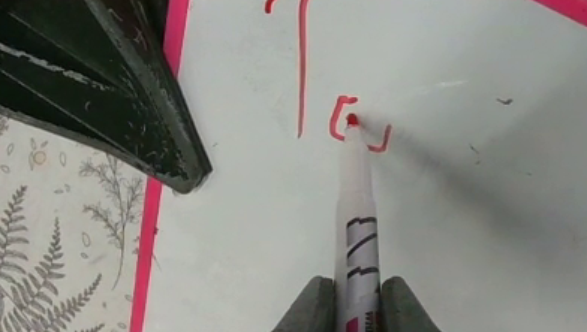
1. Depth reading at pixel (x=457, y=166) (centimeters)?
17.4cm
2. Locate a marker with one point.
(x=355, y=205)
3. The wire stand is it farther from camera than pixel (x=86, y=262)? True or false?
not in frame
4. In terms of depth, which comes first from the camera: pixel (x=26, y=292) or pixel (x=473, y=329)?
pixel (x=473, y=329)
